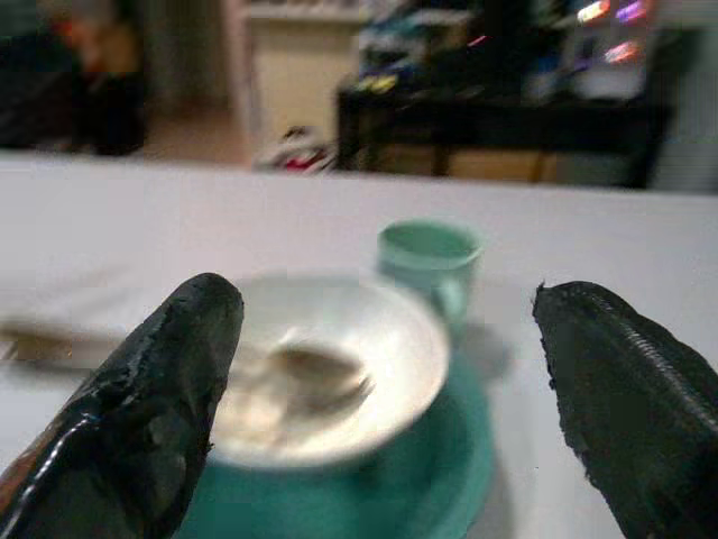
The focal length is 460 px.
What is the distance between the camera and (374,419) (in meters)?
0.255

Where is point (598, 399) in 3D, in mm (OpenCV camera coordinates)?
(42, 23, 78)

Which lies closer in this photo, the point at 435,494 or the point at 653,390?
the point at 653,390

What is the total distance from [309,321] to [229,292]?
21.9 centimetres

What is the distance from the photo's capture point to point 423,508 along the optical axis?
22.4 cm

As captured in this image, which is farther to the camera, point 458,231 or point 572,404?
point 458,231

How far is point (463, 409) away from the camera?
10.58 inches

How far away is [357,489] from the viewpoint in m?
0.242

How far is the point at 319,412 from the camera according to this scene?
0.268 m

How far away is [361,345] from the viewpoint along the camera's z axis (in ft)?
0.990

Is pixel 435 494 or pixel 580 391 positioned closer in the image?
pixel 580 391

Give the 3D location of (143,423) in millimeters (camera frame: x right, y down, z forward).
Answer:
(-29, 21, 62)

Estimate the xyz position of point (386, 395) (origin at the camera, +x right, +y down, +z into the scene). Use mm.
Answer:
(17, 76, 265)

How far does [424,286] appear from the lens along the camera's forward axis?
1.061 ft

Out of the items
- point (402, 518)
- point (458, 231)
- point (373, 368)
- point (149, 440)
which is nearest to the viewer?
point (149, 440)

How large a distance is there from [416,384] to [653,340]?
0.185 meters

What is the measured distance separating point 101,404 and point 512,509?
0.800ft

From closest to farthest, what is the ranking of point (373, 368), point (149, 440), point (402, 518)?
point (149, 440) → point (402, 518) → point (373, 368)

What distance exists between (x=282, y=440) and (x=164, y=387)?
0.201 metres

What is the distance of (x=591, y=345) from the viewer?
8.0 centimetres

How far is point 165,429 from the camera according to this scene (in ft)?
0.215

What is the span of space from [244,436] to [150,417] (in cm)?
19.8

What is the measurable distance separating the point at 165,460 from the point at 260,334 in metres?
0.236
